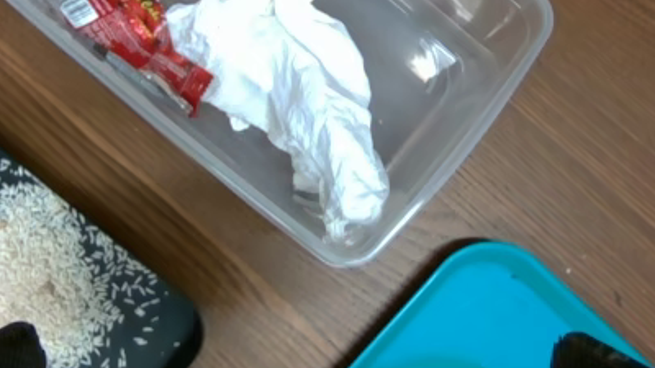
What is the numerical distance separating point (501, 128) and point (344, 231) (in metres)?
0.162

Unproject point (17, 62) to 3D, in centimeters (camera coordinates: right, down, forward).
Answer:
(-21.4, -8.3, 35.1)

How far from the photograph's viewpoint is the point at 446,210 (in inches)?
15.18

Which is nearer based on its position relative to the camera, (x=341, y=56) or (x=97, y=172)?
(x=341, y=56)

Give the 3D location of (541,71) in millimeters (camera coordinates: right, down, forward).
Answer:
(160, -85, 403)

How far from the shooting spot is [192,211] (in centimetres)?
36.1

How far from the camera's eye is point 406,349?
37.4 cm

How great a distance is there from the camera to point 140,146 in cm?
35.9

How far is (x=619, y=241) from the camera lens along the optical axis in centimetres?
40.2

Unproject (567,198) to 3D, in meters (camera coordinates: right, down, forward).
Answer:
(0.176, 0.011, 0.399)

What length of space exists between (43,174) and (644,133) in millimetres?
437

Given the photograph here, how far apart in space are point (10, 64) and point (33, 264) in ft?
0.451

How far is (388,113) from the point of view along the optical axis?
385 mm

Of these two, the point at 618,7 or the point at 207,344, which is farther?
the point at 618,7

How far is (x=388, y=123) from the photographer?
1.260 feet

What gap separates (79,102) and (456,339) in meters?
0.309

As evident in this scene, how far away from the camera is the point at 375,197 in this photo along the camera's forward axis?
29.6 centimetres

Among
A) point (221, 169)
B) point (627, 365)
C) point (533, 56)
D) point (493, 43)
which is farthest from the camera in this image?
point (493, 43)

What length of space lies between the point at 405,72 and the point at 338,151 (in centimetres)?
11.8

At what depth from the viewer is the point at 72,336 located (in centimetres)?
34.1

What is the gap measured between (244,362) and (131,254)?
0.345 feet

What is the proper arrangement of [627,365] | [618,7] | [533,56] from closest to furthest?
[627,365] < [533,56] < [618,7]

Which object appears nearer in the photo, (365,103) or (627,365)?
(627,365)
